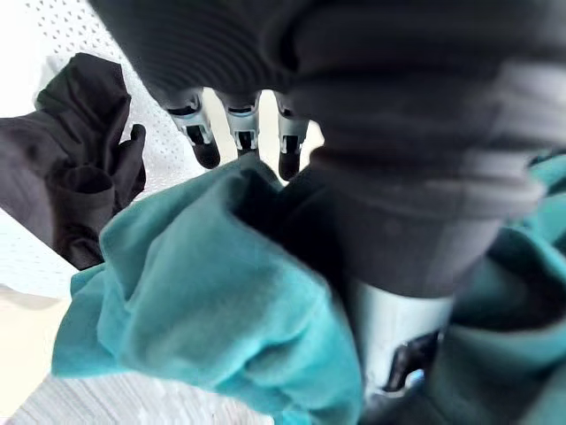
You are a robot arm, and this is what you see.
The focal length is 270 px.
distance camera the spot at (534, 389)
0.064 m
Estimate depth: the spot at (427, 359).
0.071 m
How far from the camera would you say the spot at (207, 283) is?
0.069 m
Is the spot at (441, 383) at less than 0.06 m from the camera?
no
